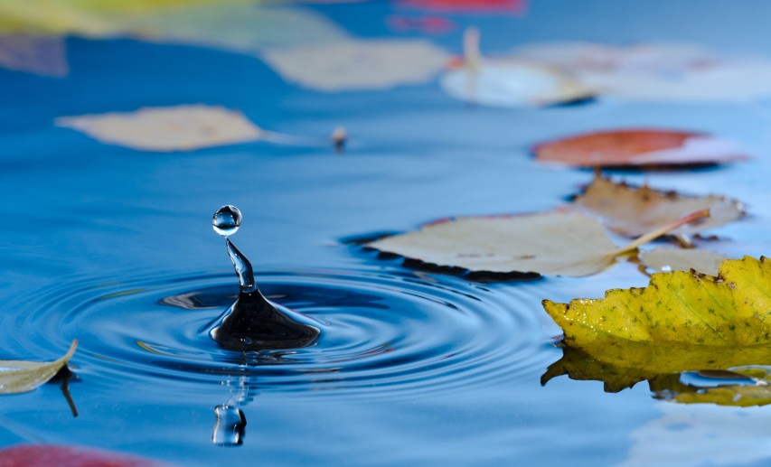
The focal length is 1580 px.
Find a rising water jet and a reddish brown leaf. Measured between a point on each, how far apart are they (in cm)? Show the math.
Rising water jet: pixel (254, 306), depth ≈ 24.2 cm
Reddish brown leaf: pixel (638, 148), depth ≈ 37.4 cm
Offset across the image ≈ 8.6 cm
Depth offset = 37.4 - 24.2 = 13.2 cm
Distance = √(offset across the image² + depth offset²) = √(8.6² + 13.2²) = 15.8 cm
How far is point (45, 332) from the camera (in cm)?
24.6
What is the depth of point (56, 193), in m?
0.331
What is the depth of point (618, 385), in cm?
22.9
